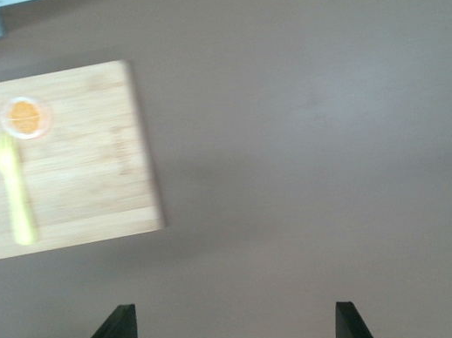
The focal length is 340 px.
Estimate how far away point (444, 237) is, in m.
0.495
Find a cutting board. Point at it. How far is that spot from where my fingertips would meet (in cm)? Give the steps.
Where the fingertips would meet: pixel (236, 307), depth ≈ 16.4 cm
Cutting board: pixel (86, 172), depth ≈ 46.4 cm
Ahead = object depth − fingertip depth = 46.4 − 16.4 = 30.0 cm
Right of the fingertips ≈ -22.7 cm
Down from the fingertips ≈ -7.7 cm
Distance = √(ahead² + right² + down²) = √(30.0² + (-22.7)² + (-7.7)²) = 38.4 cm
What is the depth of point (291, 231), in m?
0.491
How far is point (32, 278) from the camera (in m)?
0.492
